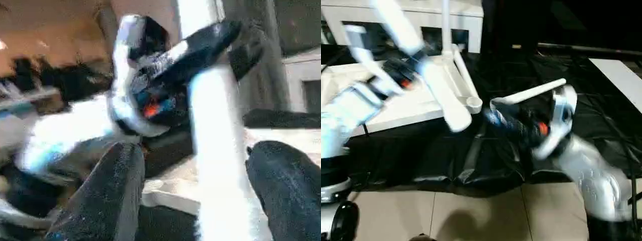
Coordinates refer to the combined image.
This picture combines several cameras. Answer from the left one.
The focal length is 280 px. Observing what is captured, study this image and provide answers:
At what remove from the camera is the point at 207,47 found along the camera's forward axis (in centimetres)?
22.5

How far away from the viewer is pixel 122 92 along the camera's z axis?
0.246 m

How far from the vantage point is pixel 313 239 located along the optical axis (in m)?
0.061

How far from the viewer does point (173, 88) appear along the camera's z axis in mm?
248

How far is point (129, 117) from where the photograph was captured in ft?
0.819

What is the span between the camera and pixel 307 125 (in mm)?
795

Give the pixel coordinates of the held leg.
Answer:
[220, 173]

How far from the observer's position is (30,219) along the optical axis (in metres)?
0.329

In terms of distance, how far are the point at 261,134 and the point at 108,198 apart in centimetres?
77.0

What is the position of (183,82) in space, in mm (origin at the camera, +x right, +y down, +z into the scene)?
(21, -33, 247)

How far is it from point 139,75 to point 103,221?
192 millimetres

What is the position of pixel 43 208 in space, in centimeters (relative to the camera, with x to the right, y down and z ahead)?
(-13.7, 10.3, 33.3)

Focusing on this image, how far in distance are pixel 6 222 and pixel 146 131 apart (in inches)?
8.05

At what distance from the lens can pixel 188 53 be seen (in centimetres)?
22.8
